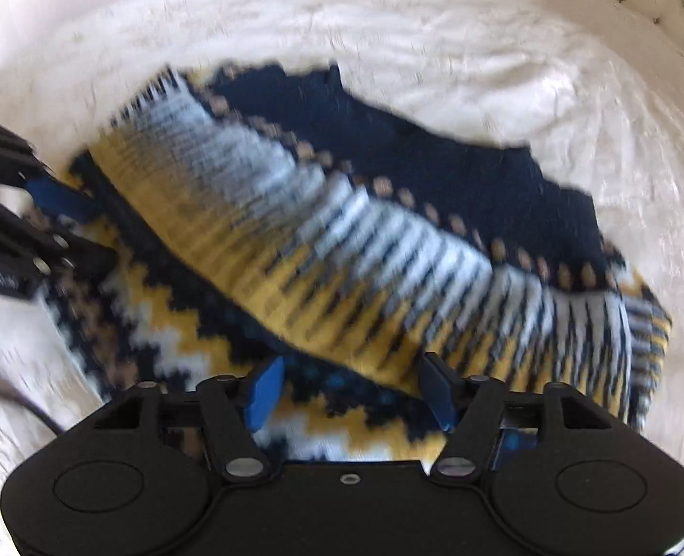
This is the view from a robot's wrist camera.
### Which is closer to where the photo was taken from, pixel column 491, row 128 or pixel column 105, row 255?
pixel column 105, row 255

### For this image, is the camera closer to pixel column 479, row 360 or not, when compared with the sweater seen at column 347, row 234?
yes

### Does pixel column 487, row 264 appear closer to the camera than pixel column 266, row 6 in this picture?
yes

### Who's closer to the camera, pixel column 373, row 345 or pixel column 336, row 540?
pixel column 336, row 540

